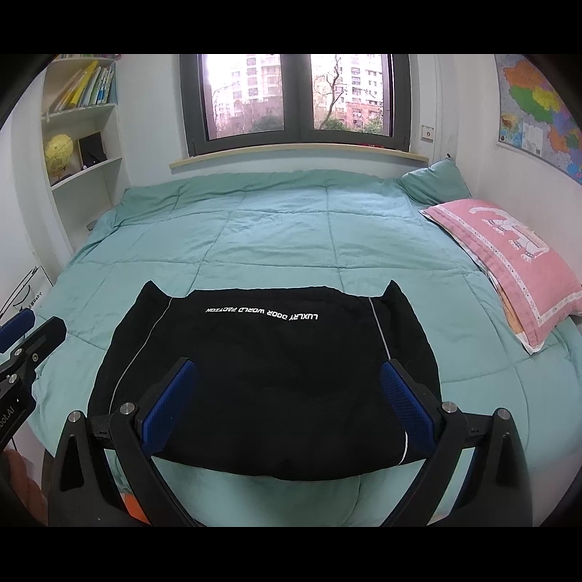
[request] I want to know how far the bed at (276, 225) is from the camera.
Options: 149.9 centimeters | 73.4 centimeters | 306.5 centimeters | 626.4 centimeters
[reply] 73.4 centimeters
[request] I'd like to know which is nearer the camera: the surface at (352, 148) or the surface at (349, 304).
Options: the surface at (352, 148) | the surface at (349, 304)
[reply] the surface at (349, 304)
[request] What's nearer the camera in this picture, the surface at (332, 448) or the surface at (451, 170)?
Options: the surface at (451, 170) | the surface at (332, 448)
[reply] the surface at (332, 448)
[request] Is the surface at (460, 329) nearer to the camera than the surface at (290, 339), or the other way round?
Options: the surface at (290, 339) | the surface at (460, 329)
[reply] the surface at (290, 339)
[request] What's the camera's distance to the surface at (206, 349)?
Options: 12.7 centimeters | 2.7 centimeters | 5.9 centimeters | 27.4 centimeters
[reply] 27.4 centimeters
